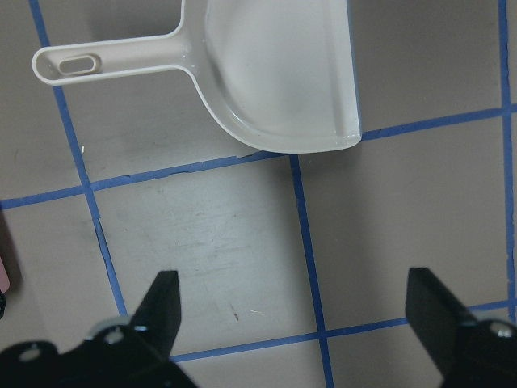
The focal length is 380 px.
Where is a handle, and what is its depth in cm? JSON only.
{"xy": [74, 64], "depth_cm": 33.4}
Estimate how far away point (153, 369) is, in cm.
9.0
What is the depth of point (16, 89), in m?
0.405
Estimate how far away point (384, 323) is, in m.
0.467
